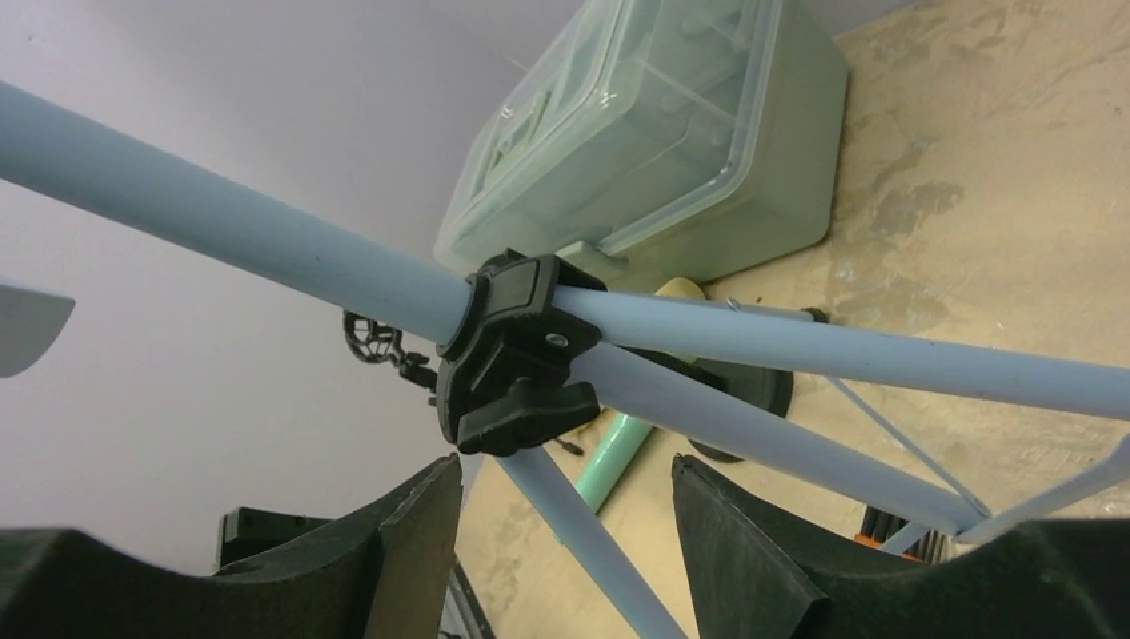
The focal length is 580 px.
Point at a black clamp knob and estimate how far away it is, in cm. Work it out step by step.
Position in the image: (508, 405)
Endpoints: (515, 451), (523, 255)
Span in the image = √((523 - 515)² + (451 - 255)²) = 196 px
Actual span ≈ 5.0 cm
Distance from the camera = focal length × actual span / span in the image = 580 × 5.0 / 196 = 14.8 cm
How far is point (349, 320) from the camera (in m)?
0.685
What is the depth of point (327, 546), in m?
0.081
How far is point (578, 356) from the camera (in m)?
0.168
